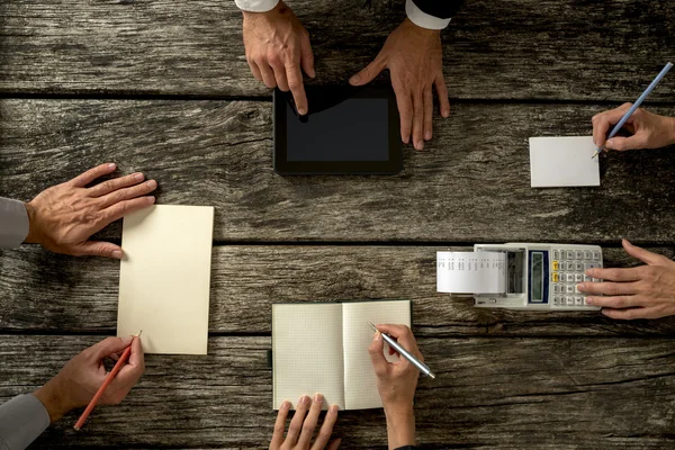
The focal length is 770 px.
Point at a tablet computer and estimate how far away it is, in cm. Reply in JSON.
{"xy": [338, 132], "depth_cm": 115.7}
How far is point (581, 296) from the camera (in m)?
1.15
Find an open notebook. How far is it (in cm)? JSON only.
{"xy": [330, 350], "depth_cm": 114.3}
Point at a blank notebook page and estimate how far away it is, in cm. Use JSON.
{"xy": [167, 278], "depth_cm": 113.9}
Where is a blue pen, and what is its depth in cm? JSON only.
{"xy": [636, 105], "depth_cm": 109.4}
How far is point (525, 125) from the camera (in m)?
1.20
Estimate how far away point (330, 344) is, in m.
1.14
